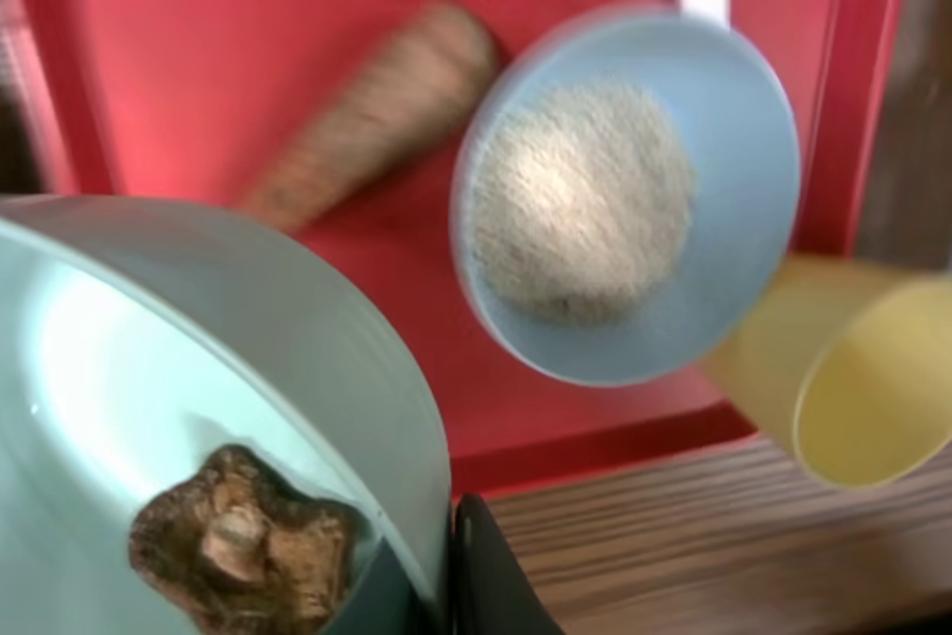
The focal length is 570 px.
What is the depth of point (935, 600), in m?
0.379
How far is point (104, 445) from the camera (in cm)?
11.9
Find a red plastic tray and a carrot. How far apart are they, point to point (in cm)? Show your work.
Red plastic tray: at (175, 87), depth ≈ 18.3 cm
Carrot: at (415, 90), depth ≈ 16.8 cm
Gap across the image ≈ 7.8 cm
Depth gap = 18.3 − 16.8 = 1.5 cm
Distance = √(gap across the image² + depth gap²) = √(7.8² + 1.5²) = 7.9 cm
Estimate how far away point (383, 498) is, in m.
0.065
